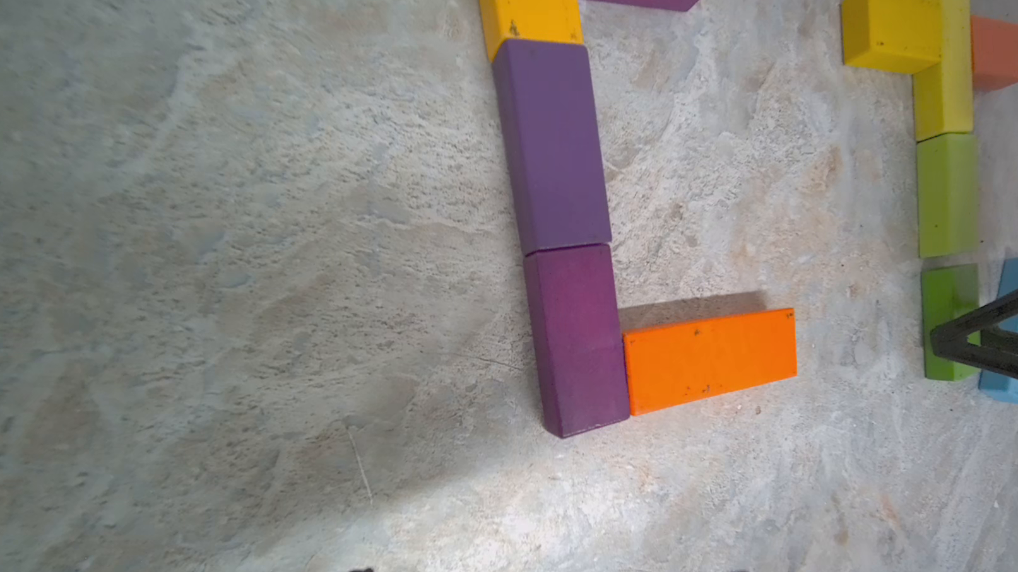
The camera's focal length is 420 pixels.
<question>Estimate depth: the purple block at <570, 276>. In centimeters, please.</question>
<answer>13.8 centimeters.</answer>
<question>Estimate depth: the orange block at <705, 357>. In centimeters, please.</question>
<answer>16.2 centimeters.</answer>
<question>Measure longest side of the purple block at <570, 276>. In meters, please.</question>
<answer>0.057 meters.</answer>
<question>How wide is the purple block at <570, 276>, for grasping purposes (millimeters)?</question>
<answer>30 millimeters.</answer>
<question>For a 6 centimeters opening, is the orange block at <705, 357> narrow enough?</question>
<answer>Yes.</answer>
